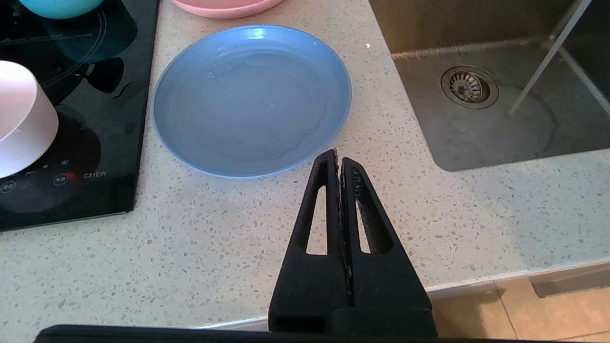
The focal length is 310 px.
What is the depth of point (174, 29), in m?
0.424
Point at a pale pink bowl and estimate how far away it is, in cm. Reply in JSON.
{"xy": [21, 124], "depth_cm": 29.0}
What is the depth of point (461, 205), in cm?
29.2
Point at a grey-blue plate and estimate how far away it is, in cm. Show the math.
Location: (251, 100)
Opposite edges: (152, 106), (351, 97)
Apparent size = √((351 − 152)² + (106 − 97)²) = 199 px
True size ≈ 21.1 cm
Distance = focal length × true size / apparent size = 310 × 21.1 / 199 = 32.9 cm
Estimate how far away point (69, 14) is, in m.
0.417
